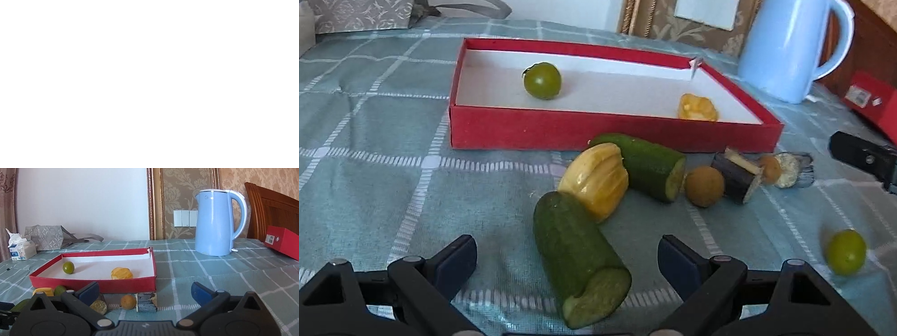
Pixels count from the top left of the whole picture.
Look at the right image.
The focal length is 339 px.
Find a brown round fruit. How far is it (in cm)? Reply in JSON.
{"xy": [705, 186], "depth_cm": 21.6}
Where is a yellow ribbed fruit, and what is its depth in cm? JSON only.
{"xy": [597, 181], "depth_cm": 18.6}
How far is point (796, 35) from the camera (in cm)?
47.5
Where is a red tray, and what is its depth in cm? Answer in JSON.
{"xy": [526, 130], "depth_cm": 23.2}
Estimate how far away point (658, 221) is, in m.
0.21
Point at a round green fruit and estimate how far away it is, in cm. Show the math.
Pixel: (543, 80)
Endpoints: (523, 86), (561, 77)
Size in the image = √((561 − 523)² + (86 − 77)²) = 39 px
Actual size ≈ 3.6 cm
Distance = focal length × actual size / size in the image = 339 × 3.6 / 39 = 31.3 cm
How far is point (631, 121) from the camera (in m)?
0.24
